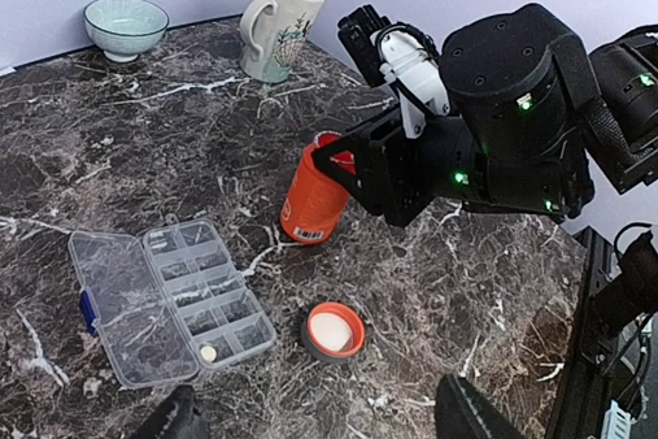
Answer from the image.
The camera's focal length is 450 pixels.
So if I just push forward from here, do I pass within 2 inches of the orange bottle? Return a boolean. false
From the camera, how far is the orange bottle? 15.5 inches
